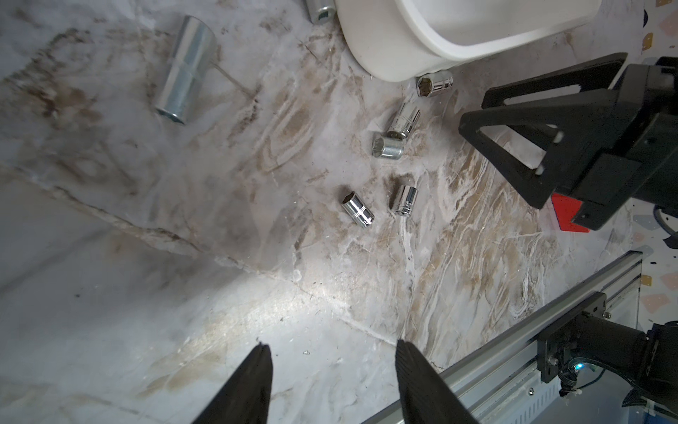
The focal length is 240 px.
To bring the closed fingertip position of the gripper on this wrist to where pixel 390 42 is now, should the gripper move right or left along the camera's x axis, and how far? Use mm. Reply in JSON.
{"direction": "right", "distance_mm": 32}

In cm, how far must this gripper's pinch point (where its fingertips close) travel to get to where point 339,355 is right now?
10.7

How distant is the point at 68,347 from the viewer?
119 mm

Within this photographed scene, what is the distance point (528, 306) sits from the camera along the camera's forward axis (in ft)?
1.02

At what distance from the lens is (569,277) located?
358 mm

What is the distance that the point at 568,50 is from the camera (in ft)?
0.99

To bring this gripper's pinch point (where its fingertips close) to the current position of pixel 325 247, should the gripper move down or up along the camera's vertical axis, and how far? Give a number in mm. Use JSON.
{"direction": "up", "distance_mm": 31}

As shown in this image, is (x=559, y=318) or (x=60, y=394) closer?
(x=60, y=394)

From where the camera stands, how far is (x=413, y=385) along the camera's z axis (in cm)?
7.5

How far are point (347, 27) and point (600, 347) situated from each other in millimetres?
487

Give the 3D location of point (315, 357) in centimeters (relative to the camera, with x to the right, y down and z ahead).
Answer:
(-1.4, 9.7, 18.1)

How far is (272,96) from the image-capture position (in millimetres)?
152

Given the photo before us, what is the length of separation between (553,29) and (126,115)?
0.27 m

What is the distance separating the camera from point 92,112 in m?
0.12

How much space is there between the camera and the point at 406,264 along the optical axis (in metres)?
0.21

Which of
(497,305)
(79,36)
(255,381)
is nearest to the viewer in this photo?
(255,381)

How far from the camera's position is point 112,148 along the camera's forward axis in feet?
0.39

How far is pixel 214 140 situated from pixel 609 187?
22.0 centimetres

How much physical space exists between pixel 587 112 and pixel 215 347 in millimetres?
240

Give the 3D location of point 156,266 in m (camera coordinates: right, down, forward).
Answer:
(-0.099, 0.024, 0.132)

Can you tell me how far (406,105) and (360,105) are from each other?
0.04 meters

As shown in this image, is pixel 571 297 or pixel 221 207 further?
pixel 571 297

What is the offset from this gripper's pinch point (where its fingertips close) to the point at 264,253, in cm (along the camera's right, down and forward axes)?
(-4.7, -3.0, 6.2)

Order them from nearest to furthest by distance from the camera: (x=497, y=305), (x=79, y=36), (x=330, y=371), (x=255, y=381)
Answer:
(x=255, y=381), (x=79, y=36), (x=330, y=371), (x=497, y=305)

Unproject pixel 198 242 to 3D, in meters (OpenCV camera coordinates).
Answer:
(-0.080, 0.012, 0.140)

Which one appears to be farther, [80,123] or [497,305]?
[497,305]

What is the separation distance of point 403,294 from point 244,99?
0.19 meters
